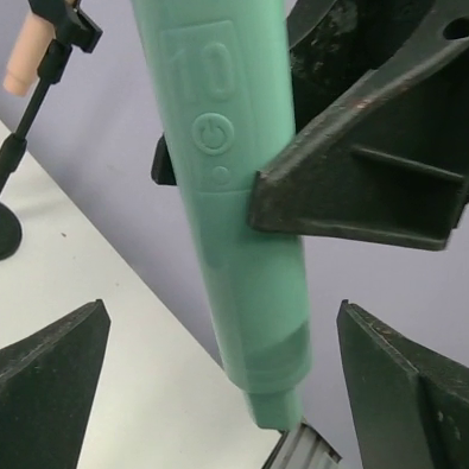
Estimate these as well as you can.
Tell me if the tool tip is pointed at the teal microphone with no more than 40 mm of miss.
no
